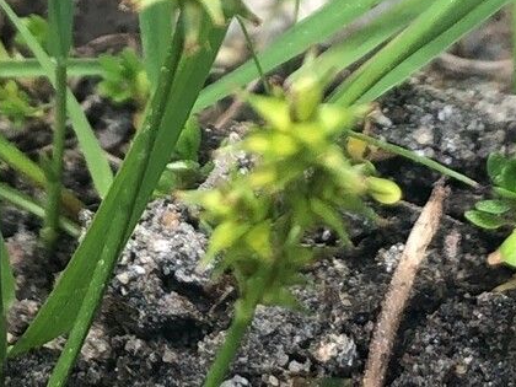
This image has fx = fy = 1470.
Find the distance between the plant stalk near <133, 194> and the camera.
92mm.
